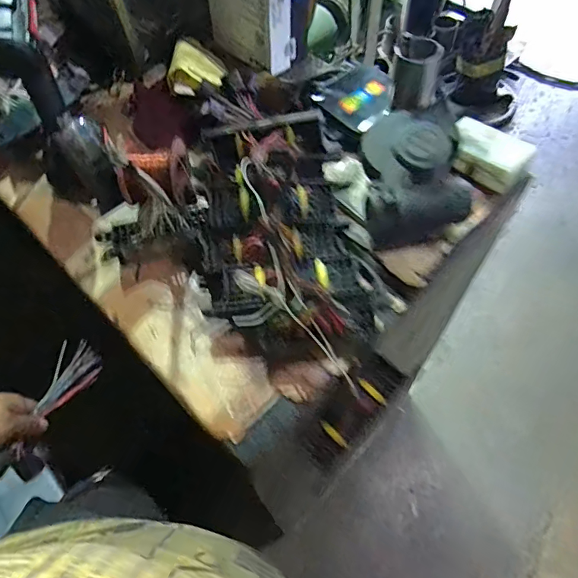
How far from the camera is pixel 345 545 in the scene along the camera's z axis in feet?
3.685

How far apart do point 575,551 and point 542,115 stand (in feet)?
5.324

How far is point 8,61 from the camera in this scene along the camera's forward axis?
0.470 meters

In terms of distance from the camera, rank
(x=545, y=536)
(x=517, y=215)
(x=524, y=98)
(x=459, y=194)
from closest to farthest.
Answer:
1. (x=459, y=194)
2. (x=545, y=536)
3. (x=517, y=215)
4. (x=524, y=98)

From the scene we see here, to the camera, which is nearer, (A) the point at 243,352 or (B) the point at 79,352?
(A) the point at 243,352

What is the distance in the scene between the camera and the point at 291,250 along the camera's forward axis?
0.471 m

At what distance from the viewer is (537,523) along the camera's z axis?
112.0cm

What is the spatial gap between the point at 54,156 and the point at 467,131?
1.753 ft

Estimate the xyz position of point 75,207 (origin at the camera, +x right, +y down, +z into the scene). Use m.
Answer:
(-0.273, -0.104, 0.572)

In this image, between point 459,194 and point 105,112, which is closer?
point 459,194

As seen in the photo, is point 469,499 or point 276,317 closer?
point 276,317

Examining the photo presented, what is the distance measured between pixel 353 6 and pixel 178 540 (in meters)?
1.644

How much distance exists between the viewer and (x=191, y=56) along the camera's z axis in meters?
0.650

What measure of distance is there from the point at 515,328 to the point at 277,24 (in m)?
1.080

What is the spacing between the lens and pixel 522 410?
1235 mm

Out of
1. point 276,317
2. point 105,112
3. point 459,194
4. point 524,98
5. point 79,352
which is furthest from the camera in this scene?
point 524,98

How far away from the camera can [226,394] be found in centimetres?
44.1

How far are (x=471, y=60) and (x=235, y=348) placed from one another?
1779 millimetres

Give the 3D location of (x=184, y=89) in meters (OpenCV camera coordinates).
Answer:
(-0.149, -0.283, 0.634)

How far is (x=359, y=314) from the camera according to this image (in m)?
0.445

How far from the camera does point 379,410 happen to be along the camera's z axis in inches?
19.02

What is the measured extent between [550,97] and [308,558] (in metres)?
2.009

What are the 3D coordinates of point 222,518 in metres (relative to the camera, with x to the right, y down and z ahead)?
(-0.116, 0.398, 0.777)
